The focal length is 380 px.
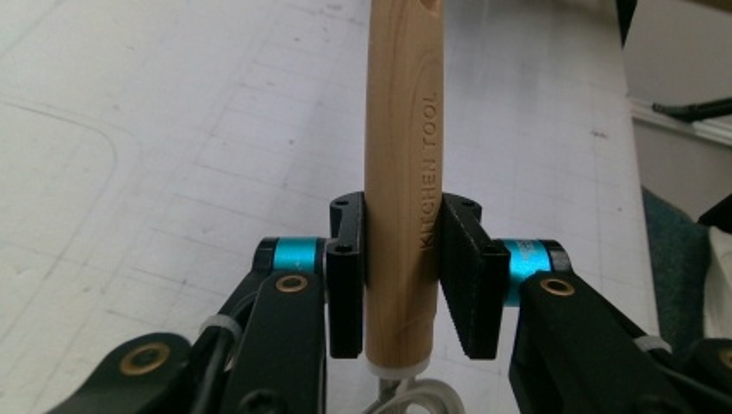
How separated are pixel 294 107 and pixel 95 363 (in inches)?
6.02

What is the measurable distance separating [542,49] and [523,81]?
42 mm

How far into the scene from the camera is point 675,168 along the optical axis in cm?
101.4

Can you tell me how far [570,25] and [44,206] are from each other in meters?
0.355

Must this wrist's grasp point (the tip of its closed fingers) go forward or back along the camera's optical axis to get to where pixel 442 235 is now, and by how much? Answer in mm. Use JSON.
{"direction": "back", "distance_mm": 17}

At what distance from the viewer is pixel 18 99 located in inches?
7.91

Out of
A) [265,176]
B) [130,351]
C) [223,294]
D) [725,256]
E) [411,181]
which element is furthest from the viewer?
[725,256]

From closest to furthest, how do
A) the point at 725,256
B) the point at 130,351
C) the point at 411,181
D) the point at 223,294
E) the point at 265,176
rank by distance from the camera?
the point at 130,351 → the point at 411,181 → the point at 223,294 → the point at 265,176 → the point at 725,256

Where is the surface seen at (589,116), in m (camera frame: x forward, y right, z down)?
(0.238, 0.144, -0.057)

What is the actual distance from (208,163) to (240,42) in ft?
0.313

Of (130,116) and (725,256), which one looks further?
(725,256)

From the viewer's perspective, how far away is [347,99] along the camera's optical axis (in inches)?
8.86

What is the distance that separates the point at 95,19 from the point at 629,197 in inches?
13.47

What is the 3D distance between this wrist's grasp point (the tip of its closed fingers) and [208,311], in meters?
0.097

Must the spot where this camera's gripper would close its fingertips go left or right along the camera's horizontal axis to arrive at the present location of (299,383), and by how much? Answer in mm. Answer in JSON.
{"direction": "left", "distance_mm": 19}

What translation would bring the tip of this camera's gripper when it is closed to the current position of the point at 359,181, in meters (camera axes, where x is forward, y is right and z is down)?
(0.085, -0.013, -0.019)

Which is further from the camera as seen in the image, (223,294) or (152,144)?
(152,144)

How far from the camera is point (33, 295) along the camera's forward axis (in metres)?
0.154

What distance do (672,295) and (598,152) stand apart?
0.427 ft

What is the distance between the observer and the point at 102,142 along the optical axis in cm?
19.3

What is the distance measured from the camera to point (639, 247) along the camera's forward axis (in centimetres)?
19.5

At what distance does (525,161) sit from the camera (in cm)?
21.5

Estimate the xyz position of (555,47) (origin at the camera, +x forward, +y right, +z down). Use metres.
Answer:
(0.269, 0.138, -0.115)

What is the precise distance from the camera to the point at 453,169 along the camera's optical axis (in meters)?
0.207

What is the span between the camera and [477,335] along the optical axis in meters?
0.077

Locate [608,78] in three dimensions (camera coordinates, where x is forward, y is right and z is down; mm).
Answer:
(258, 170, -89)

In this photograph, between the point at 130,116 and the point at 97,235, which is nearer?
the point at 97,235
